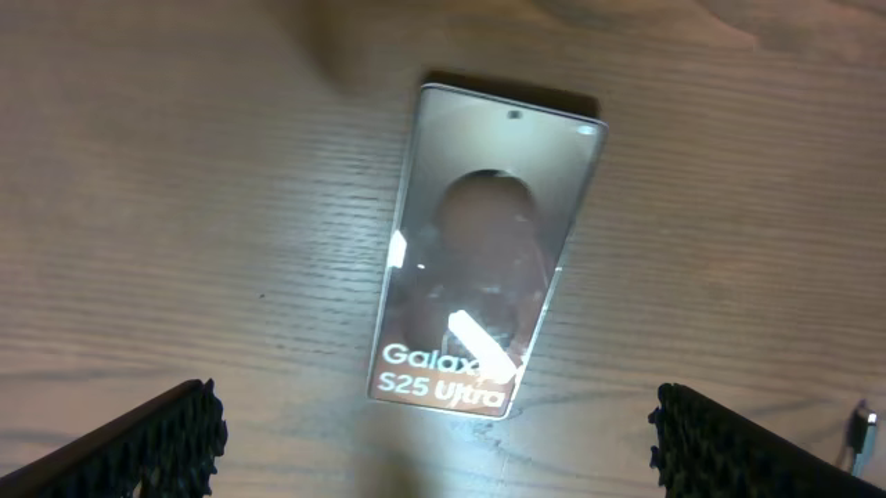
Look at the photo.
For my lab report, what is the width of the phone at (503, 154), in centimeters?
8.1
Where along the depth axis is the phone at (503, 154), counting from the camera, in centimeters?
18.8
